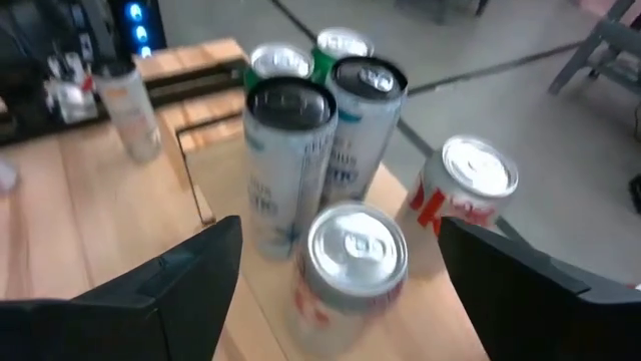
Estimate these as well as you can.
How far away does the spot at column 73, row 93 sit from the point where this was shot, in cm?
55.5 centimetres.
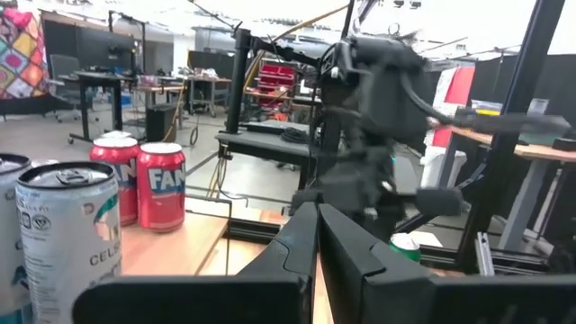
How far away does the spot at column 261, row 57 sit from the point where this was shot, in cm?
115.8 centimetres.
